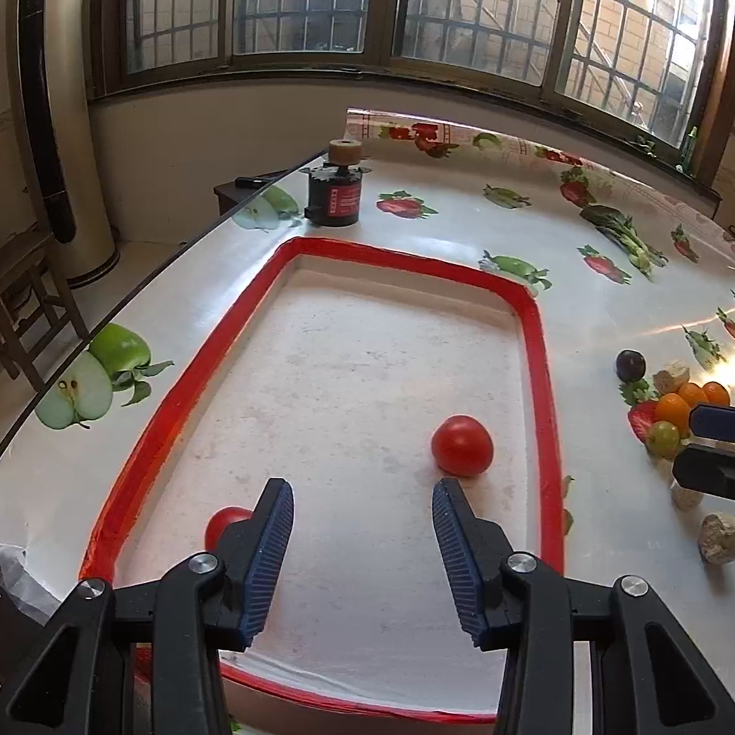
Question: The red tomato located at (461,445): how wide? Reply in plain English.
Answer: I'd estimate 3.3 cm.

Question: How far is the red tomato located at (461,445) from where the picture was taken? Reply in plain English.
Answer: Looks like 19.1 cm.

